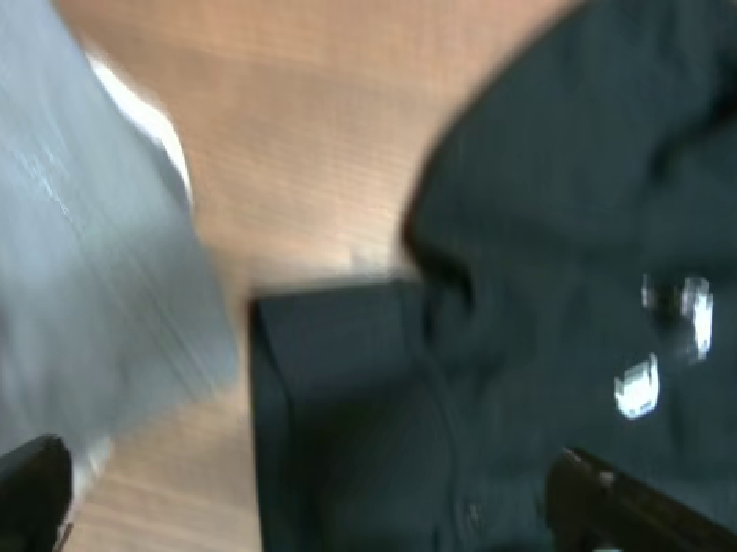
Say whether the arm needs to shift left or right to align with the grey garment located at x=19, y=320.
I'm going with left.
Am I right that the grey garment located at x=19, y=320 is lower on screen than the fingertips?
No.
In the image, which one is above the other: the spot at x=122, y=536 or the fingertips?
The fingertips appear above the spot at x=122, y=536 in the image.
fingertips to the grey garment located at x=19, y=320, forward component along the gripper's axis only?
6.1 centimeters in the pointing direction.
